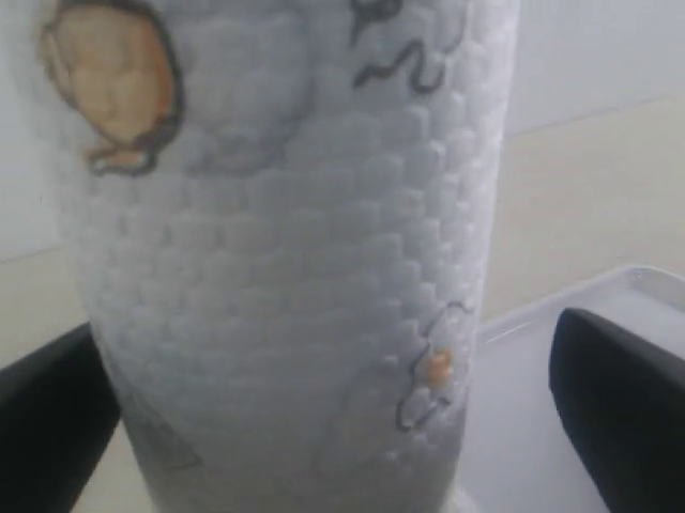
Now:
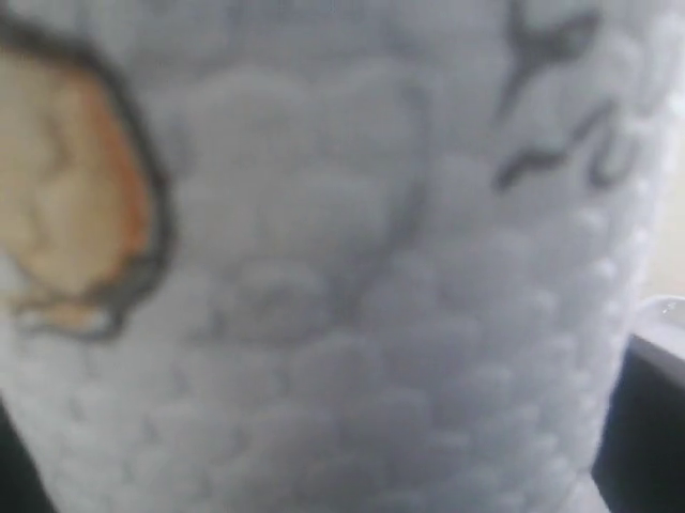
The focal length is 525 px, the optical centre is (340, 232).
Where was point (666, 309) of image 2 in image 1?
[636, 277]
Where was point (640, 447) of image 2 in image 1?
on the gripper
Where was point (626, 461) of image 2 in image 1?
on the gripper
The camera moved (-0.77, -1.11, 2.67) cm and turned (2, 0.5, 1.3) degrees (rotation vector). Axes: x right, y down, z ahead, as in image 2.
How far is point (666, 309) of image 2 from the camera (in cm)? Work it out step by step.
Match in image 1: (636, 277)
Lens distortion: small
With the camera's turn undone = (636, 277) rotated by (-2, -0.5, -1.3) degrees = (632, 289)
Parallax in x = 632 - 666 = -34 px
Pixels from centre = 632 - 340 = 292 px
Depth = (focal length × move right - pixels from centre × move ahead) / parallax = (525 × (-0.77) - 292 × 2.67) / (-34) = (-404.25 - 779.64) / (-34) = -1183.89 / (-34) = 34.8 cm
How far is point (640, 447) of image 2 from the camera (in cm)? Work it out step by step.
Match in image 1: it moves with the camera, so can't triangulate
Estimated depth ≈ 9.0 cm
